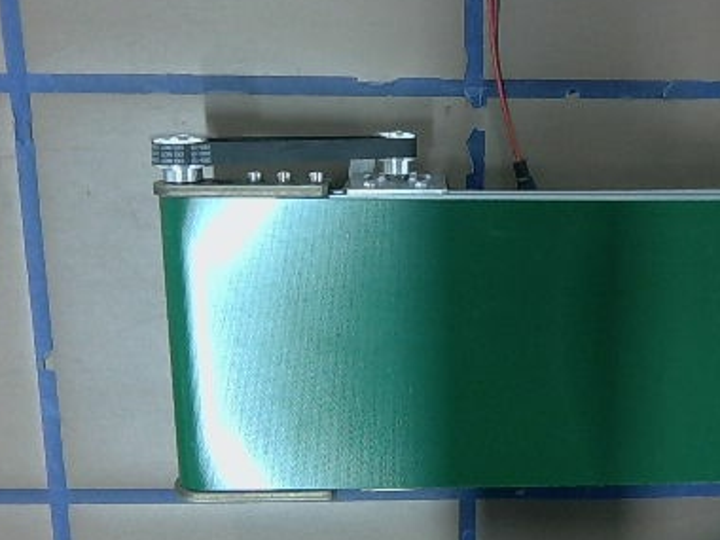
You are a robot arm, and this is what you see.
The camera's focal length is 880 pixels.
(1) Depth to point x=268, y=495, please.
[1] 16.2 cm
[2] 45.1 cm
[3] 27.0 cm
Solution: 2
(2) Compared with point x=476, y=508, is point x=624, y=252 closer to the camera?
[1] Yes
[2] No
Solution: 1
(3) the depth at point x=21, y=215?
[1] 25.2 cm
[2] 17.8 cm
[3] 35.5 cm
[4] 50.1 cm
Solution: 4
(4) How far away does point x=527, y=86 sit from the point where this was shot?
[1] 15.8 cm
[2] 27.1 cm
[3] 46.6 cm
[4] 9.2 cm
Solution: 3
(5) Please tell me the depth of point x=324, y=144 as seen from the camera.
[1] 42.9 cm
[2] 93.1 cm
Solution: 1
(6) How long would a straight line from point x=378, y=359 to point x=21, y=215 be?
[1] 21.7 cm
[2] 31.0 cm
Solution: 1
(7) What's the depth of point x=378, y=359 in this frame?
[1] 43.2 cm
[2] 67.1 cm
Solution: 1
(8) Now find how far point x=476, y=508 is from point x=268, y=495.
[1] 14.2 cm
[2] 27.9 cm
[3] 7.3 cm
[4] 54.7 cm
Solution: 1
